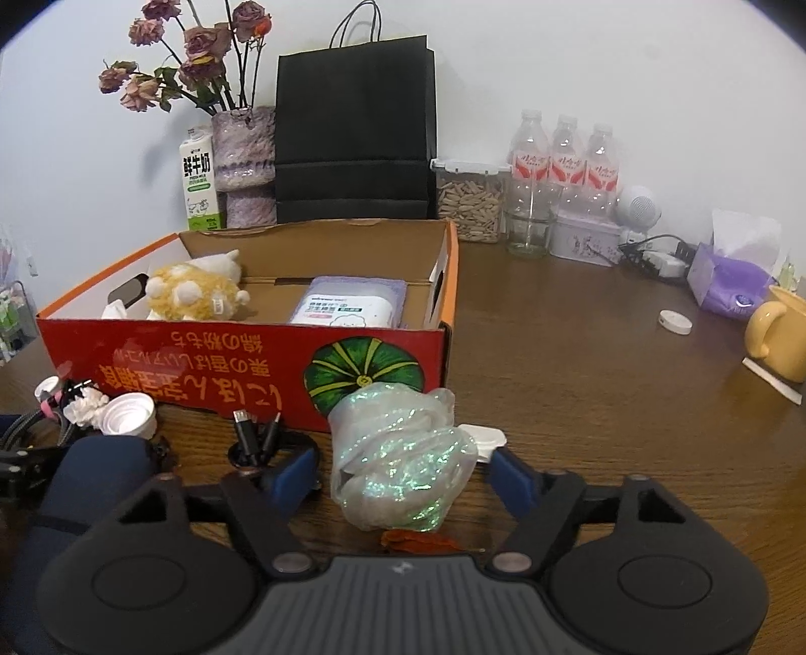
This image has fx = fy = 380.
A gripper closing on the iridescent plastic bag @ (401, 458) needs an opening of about 5.1 cm.
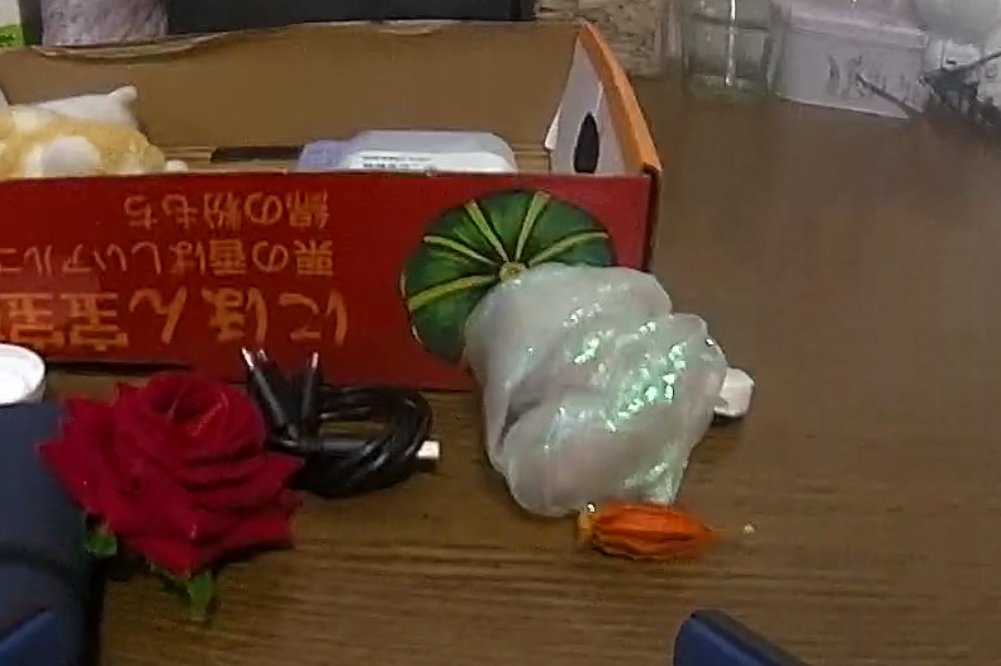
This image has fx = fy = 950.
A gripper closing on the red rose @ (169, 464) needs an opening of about 4.4 cm.
